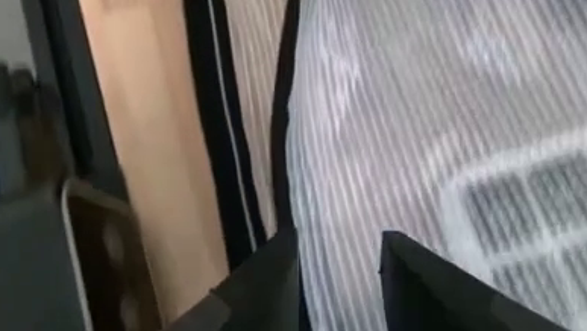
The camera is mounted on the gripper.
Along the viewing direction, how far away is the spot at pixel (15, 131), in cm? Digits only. 11.9
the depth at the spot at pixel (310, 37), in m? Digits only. 0.164
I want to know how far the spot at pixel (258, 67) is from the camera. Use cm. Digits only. 16.7
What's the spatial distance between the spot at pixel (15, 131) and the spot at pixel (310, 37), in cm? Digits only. 9.2
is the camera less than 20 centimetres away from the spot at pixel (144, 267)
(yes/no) yes
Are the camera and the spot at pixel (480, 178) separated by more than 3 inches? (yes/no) yes
